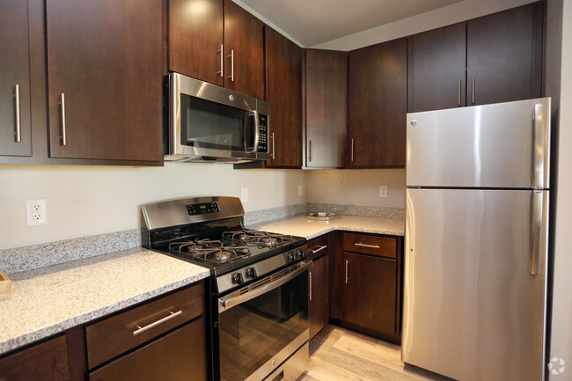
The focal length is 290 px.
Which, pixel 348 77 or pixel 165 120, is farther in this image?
pixel 348 77

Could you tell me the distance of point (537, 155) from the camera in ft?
4.77

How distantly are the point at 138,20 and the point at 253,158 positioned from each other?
90 centimetres

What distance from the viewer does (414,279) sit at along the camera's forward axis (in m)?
1.82

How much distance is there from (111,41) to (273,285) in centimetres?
134

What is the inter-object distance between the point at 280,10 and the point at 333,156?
1246mm

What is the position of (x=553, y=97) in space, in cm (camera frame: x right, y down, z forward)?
(148, -51, 161)

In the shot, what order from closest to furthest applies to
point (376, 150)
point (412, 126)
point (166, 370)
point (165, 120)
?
point (166, 370) → point (165, 120) → point (412, 126) → point (376, 150)

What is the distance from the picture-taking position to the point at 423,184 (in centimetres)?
177

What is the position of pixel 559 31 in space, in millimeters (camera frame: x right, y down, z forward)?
(1427, -832, 1521)

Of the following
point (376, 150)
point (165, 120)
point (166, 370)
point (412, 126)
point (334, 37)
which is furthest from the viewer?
point (334, 37)

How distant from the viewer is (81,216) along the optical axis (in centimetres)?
142

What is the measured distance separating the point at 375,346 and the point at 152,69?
2312 mm

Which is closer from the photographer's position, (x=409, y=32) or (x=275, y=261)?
(x=275, y=261)

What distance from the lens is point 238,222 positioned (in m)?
2.15

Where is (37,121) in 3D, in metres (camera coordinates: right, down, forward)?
(-0.87, -0.24, 1.02)

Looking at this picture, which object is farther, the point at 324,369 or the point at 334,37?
the point at 334,37

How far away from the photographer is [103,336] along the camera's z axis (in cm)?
93

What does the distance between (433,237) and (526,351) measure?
28.5 inches

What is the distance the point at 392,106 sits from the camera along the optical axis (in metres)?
2.28

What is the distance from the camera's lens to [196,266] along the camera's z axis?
129 centimetres

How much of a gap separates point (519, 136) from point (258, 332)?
1.68 metres

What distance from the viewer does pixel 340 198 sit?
2.91 m
